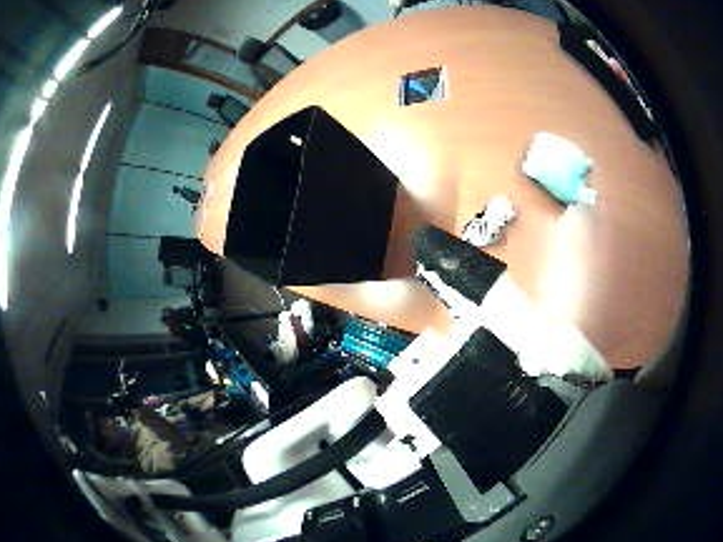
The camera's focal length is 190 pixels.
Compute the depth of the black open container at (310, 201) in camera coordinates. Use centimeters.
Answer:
Its depth is about 24.7 centimeters.
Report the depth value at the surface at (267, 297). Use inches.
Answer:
Approximately 82.4 inches.
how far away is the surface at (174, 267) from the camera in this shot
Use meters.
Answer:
Its depth is about 2.802 meters.
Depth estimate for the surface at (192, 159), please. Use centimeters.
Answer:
304.6 centimeters from the camera.
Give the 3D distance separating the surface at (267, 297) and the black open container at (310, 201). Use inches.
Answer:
They're about 85.2 inches apart.
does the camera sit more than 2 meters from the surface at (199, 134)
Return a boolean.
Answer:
true
